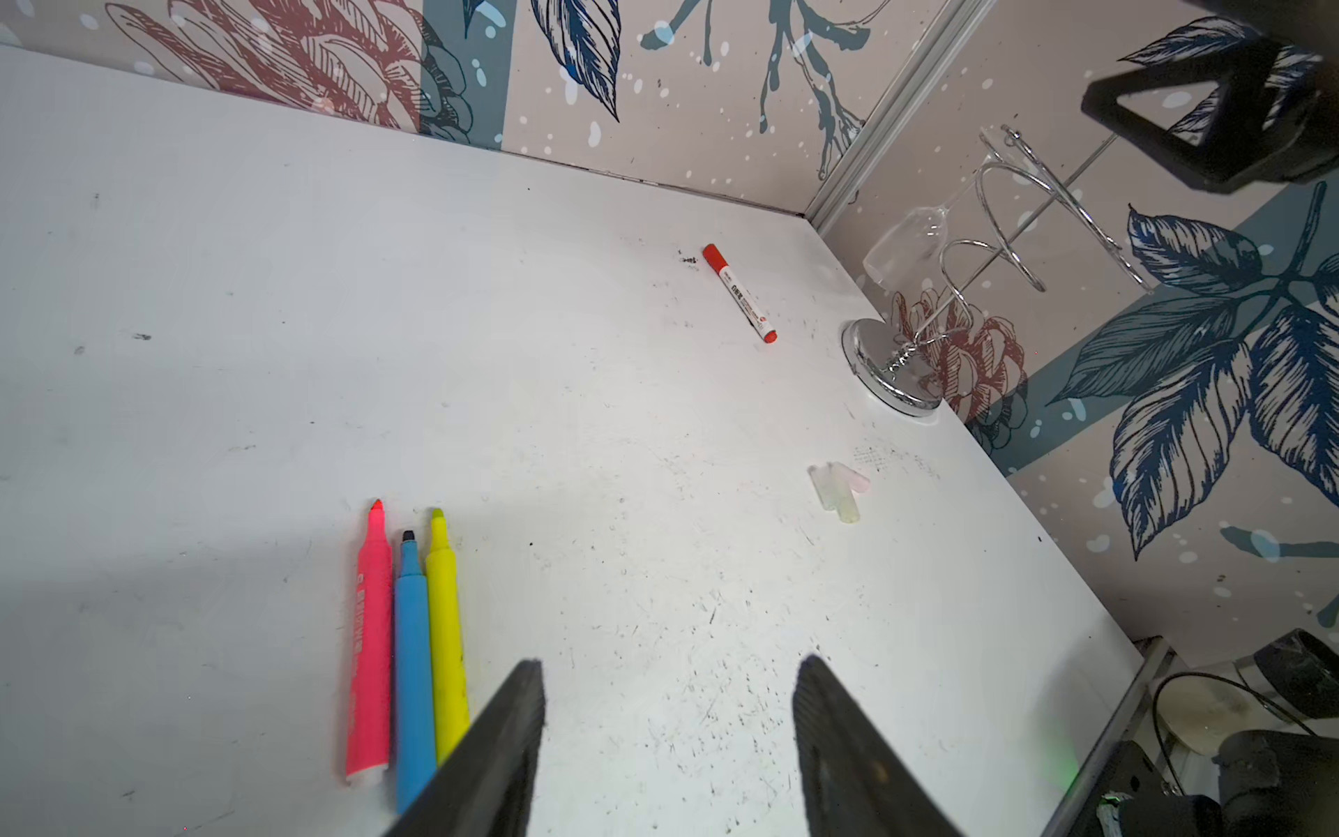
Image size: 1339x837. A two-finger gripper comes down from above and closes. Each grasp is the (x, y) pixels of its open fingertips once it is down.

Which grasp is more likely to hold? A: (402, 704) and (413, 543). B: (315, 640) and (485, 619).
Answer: B

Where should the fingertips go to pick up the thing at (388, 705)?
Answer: [[324, 647], [479, 614]]

